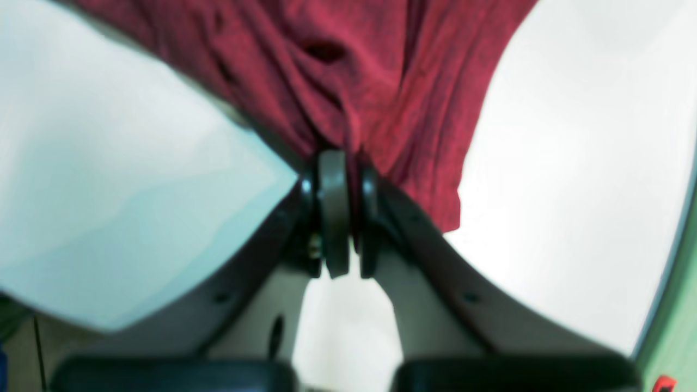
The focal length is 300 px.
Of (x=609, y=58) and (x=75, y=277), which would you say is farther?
(x=609, y=58)

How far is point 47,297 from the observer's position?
0.110 meters

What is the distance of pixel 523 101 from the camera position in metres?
0.154

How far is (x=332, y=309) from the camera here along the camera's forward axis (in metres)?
0.138

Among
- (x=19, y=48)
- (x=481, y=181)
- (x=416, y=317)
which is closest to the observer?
(x=416, y=317)

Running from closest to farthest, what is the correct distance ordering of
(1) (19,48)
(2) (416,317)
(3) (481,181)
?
(2) (416,317), (1) (19,48), (3) (481,181)

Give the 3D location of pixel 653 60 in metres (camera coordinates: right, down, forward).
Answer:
(0.180, -0.081, 0.174)

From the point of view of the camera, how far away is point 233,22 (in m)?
0.111

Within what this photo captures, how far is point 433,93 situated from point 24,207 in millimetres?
165

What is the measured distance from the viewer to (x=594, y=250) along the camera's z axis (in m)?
0.171

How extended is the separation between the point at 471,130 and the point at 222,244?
0.120 m

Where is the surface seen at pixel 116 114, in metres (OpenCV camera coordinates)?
(-0.088, -0.031, 0.112)

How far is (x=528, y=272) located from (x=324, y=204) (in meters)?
0.128

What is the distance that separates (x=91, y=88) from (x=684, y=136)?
31.3 centimetres

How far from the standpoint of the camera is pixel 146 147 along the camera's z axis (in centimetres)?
11.5

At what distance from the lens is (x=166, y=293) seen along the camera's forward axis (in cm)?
12.0

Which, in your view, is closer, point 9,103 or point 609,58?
point 9,103

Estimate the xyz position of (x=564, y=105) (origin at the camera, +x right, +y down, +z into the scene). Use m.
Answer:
(0.116, -0.049, 0.160)

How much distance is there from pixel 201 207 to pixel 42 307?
6.7cm

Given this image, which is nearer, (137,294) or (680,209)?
(137,294)

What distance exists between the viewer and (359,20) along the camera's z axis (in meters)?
0.121

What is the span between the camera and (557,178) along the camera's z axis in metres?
0.161

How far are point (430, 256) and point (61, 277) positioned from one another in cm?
13.5
